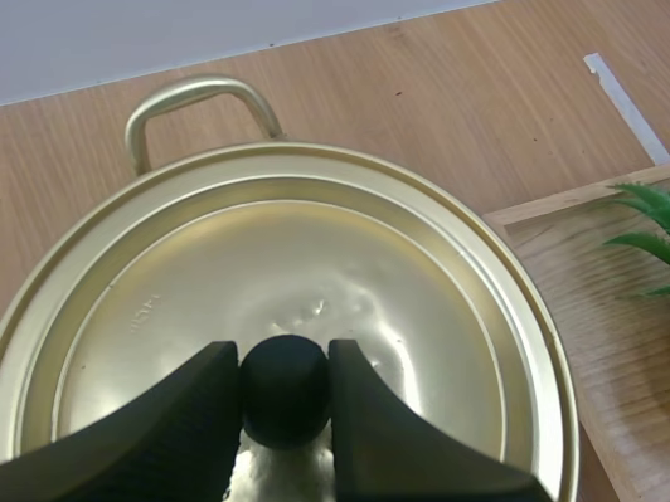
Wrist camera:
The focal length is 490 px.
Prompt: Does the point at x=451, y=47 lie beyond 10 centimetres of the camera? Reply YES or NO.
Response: YES

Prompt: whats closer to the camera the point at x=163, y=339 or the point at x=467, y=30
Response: The point at x=163, y=339, it seems.

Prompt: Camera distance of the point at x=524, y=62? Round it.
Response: It's 30 centimetres away.

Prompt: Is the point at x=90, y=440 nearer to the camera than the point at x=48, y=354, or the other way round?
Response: The point at x=90, y=440 is the nearer one.

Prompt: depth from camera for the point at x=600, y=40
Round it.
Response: Somewhere near 31 centimetres.

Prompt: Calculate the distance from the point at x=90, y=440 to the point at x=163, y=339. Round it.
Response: Best guess: 8 centimetres.

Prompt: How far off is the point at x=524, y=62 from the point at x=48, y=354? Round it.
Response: Best guess: 29 centimetres.

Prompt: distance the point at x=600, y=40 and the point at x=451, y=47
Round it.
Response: Estimated: 10 centimetres.

